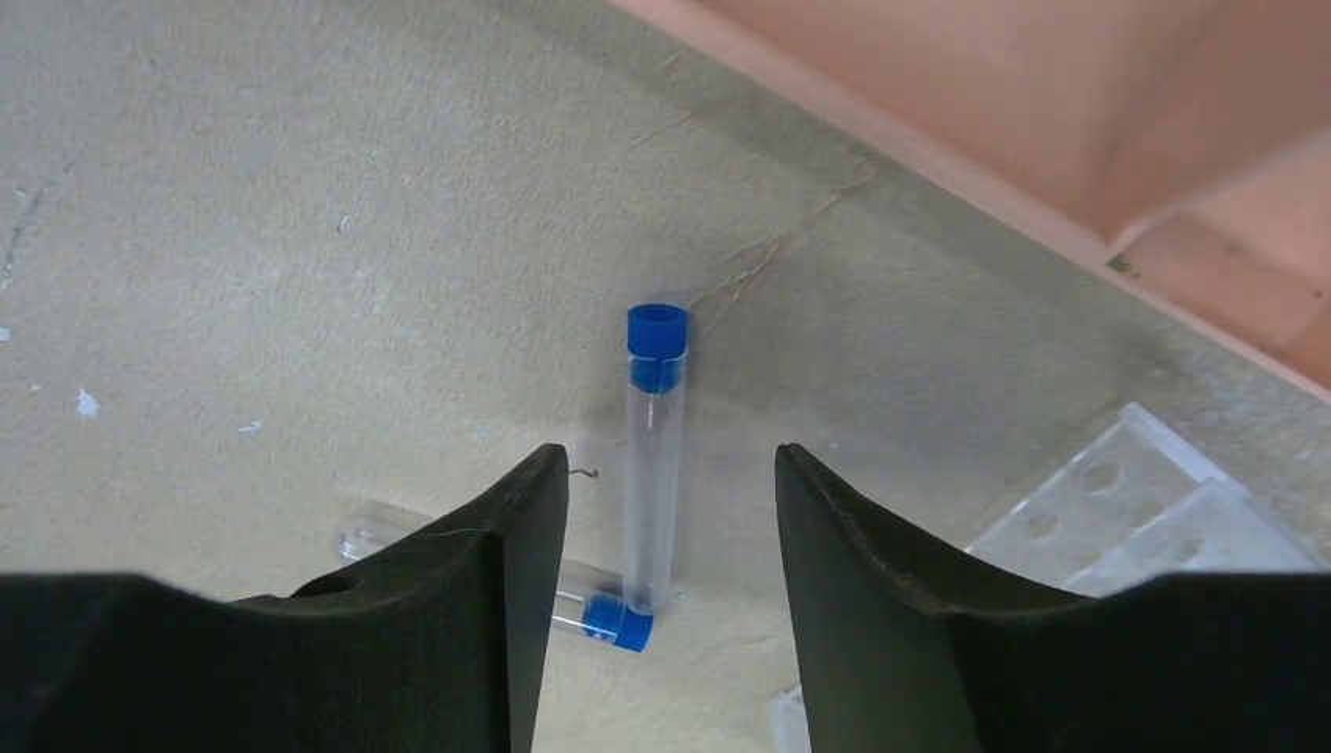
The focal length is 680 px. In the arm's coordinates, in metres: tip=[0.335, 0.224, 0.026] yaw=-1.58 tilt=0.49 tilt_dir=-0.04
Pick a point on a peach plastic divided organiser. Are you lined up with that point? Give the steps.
Peach plastic divided organiser: at (1121, 118)
Going straight down, the gripper lands at: (670, 425)
Gap right in the image ≈ 0.073 m
Gap up in the image ≈ 0.071 m
Image right, in the arm's axes = (cos(yaw), sin(yaw)) = (cos(-1.58), sin(-1.58)) = (-0.009, -1.000)
Image up, in the arm's axes = (-sin(yaw), cos(yaw)) = (1.000, -0.009)
Move = gap right · image right + gap up · image up = 0.073 · (-0.009, -1.000) + 0.071 · (1.000, -0.009) = (0.070, -0.074) m
Goal = tip + move = (0.335, 0.224) + (0.070, -0.074) = (0.405, 0.150) m
Length of the move = √(0.070² + (-0.074)²) = 0.102 m
Lined up (within 0.02 m)? 0.102 ≥ 0.02, so no
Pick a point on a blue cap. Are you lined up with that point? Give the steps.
Blue cap: at (658, 320)
Going straight down, the gripper lands at: (670, 425)
Gap right in the image ≈ -0.003 m
Gap up in the image ≈ 0.029 m
Image right, in the arm's axes = (cos(yaw), sin(yaw)) = (cos(-1.58), sin(-1.58)) = (-0.009, -1.000)
Image up, in the arm's axes = (-sin(yaw), cos(yaw)) = (1.000, -0.009)
Move = gap right · image right + gap up · image up = -0.003 · (-0.009, -1.000) + 0.029 · (1.000, -0.009) = (0.029, 0.003) m
Goal = tip + move = (0.335, 0.224) + (0.029, 0.003) = (0.364, 0.227) m
Length of the move = √(0.029² + 0.003²) = 0.029 m
Lined up (within 0.02 m)? 0.029 ≥ 0.02, so no
